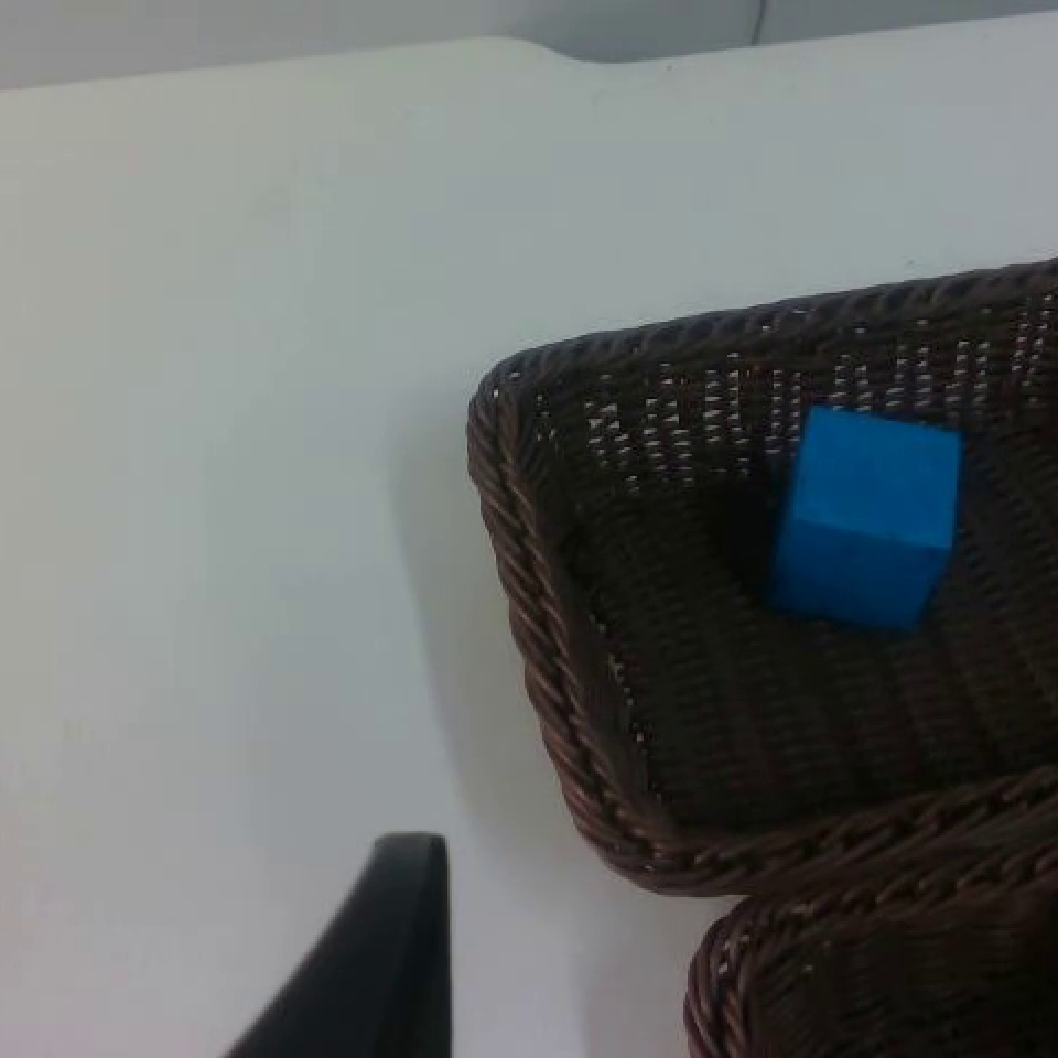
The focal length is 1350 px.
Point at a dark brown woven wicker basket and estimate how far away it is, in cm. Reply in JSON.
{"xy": [741, 748], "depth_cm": 44.0}
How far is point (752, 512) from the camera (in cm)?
48.8
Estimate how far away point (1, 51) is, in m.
0.59
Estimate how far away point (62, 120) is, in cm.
60.3
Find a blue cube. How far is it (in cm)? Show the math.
Location: (869, 508)
Opposite edges: (849, 623), (888, 419)
Apparent size = √((888 - 849)² + (623 - 419)²) = 208 px
Physical size ≈ 6.9 cm
Distance from the camera = focal length × physical size / apparent size = 1350 × 6.9 / 208 = 44.8 cm
